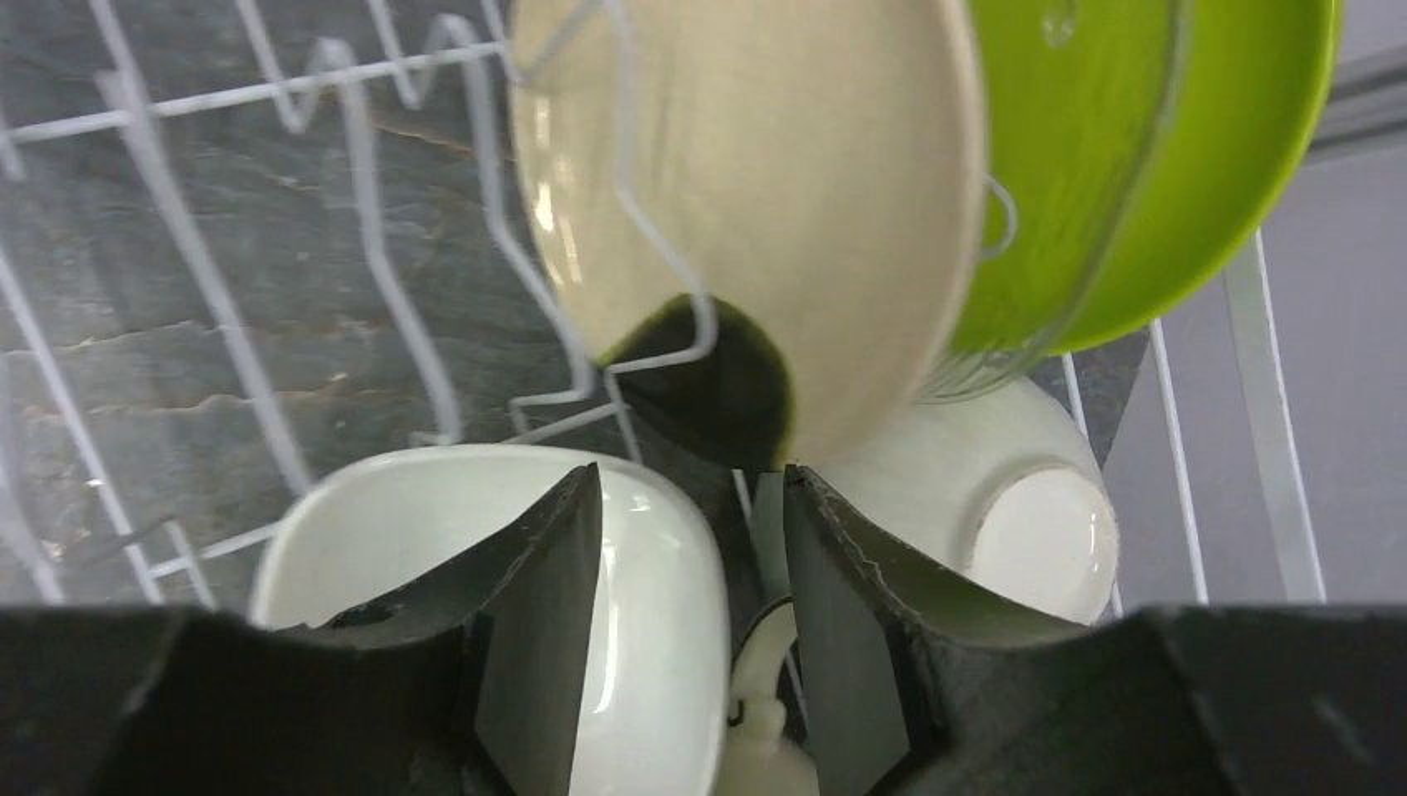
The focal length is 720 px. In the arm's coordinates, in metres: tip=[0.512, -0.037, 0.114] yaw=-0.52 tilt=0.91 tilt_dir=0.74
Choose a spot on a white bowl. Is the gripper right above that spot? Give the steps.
White bowl: pixel (412, 504)
Where the gripper would land: (587, 439)
Error right in the image ≈ -0.055 m
Error up in the image ≈ -0.007 m
Image right, in the arm's axes = (cos(yaw), sin(yaw)) = (cos(-0.52), sin(-0.52)) = (0.868, -0.497)
Image up, in the arm's axes = (-sin(yaw), cos(yaw)) = (0.497, 0.868)
Move = error right × image right + error up × image up = -0.055 × (0.868, -0.497) + (-0.007) × (0.497, 0.868) = (-0.051, 0.021) m
Goal = tip + move = (0.512, -0.037) + (-0.051, 0.021) = (0.461, -0.016) m
Distance to move = √((-0.051)² + 0.021²) = 0.055 m
Lined up (within 0.02 m)? 0.055 ≥ 0.02, so no
